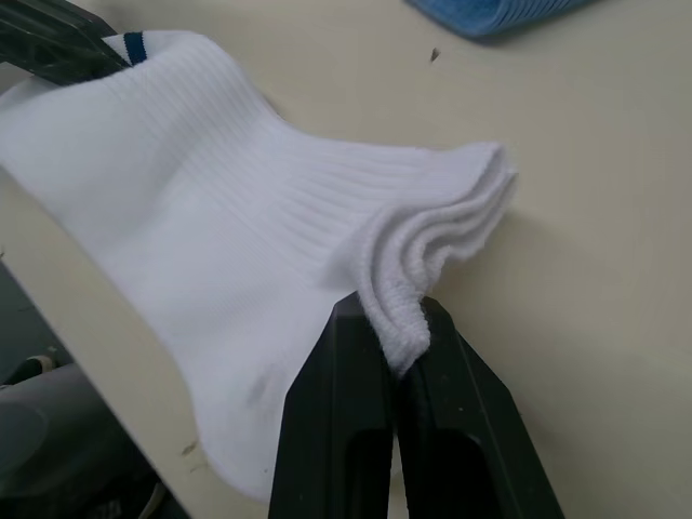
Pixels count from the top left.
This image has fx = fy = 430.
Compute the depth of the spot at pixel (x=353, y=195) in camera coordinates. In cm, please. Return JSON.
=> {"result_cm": 12}
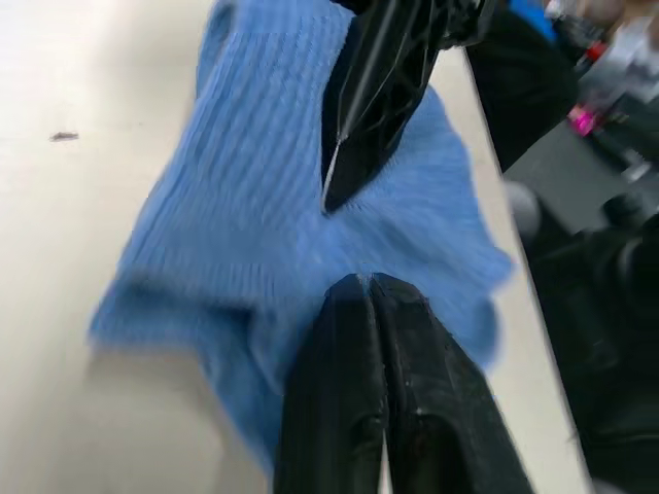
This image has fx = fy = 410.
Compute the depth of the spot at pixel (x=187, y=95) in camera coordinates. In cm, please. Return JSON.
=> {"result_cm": 15}
